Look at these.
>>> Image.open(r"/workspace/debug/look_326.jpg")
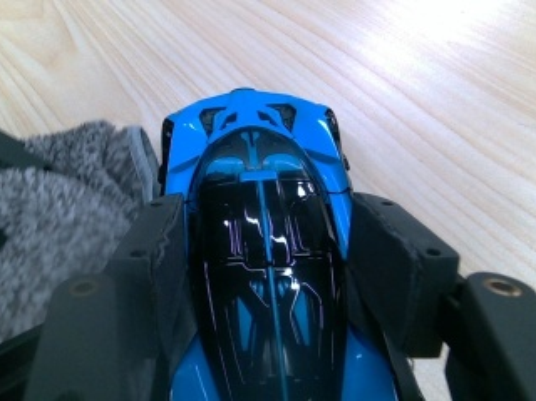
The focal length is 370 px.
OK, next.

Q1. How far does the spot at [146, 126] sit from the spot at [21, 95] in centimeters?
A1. 7.4 centimeters.

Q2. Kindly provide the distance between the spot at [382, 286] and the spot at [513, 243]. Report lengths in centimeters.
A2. 9.0 centimeters.

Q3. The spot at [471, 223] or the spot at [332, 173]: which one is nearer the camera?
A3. The spot at [332, 173].

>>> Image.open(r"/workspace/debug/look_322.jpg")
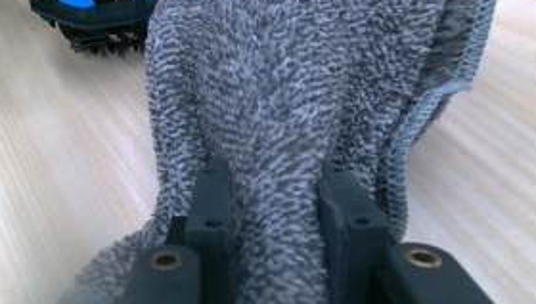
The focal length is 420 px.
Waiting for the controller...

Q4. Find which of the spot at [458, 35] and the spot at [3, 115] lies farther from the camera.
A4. The spot at [3, 115].

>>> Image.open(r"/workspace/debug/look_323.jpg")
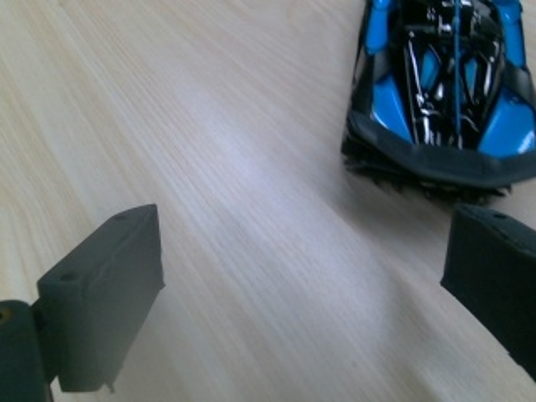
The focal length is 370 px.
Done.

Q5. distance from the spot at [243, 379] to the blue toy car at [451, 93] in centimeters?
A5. 11.7 centimeters.

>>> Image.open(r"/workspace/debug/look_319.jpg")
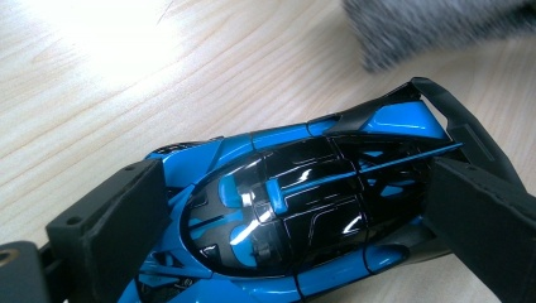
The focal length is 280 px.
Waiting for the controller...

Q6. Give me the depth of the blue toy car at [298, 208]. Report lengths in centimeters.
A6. 8.7 centimeters.

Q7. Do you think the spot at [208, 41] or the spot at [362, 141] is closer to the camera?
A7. The spot at [362, 141].

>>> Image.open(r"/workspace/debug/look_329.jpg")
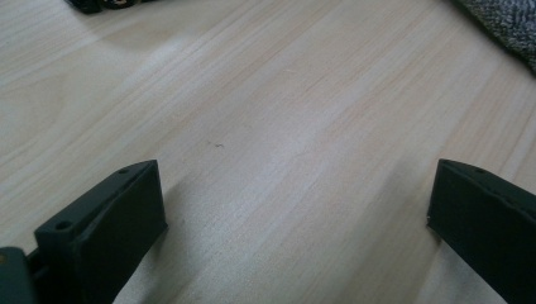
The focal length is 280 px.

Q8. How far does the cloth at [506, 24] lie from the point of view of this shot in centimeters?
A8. 13.2 centimeters.

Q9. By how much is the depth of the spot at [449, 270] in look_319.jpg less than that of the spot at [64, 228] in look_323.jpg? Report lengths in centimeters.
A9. 2.7 centimeters.

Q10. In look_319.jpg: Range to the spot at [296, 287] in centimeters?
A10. 8.6 centimeters.

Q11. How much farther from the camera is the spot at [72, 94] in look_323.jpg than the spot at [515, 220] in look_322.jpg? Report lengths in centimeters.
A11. 3.0 centimeters.

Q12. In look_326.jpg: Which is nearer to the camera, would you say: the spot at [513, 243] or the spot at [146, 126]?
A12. The spot at [513, 243].

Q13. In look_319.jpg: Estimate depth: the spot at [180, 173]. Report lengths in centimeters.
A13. 10.0 centimeters.

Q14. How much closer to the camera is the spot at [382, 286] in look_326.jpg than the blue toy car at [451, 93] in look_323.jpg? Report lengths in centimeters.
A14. 4.5 centimeters.

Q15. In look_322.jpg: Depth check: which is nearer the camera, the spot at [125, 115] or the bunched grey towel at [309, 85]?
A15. The bunched grey towel at [309, 85].

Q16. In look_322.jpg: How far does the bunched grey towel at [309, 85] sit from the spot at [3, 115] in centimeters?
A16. 15.4 centimeters.

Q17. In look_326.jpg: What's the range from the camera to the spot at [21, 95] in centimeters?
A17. 17.7 centimeters.

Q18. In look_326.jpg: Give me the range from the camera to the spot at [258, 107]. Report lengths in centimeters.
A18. 14.6 centimeters.

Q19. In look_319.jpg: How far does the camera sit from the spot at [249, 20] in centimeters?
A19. 18.0 centimeters.

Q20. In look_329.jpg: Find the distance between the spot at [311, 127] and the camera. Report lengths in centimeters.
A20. 11.5 centimeters.

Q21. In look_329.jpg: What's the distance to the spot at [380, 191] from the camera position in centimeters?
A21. 10.3 centimeters.

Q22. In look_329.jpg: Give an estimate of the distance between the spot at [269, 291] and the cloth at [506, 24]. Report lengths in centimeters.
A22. 16.3 centimeters.

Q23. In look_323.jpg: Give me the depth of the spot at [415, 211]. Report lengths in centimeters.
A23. 13.6 centimeters.

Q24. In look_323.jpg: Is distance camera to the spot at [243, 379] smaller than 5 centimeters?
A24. Nope.

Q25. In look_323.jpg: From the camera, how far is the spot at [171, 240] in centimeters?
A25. 13.6 centimeters.

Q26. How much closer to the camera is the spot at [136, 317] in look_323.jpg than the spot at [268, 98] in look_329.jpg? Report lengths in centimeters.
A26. 3.8 centimeters.

